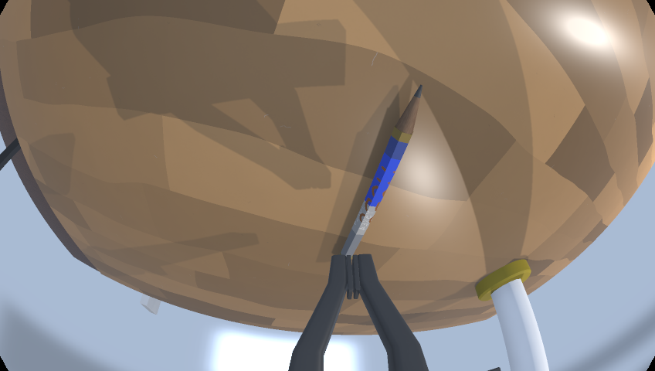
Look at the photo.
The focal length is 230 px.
the pencil at [384, 173] depth estimate: 11 cm
3D distance between the surface at [224, 184] and the pencil at [384, 173]: 9 cm
the surface at [406, 173] → the surface at [490, 246] length: 15 cm
3D dist the surface at [223, 181] to the surface at [178, 218]: 6 cm
the surface at [406, 173] depth estimate: 12 cm
the surface at [178, 218] distance to camera: 15 cm
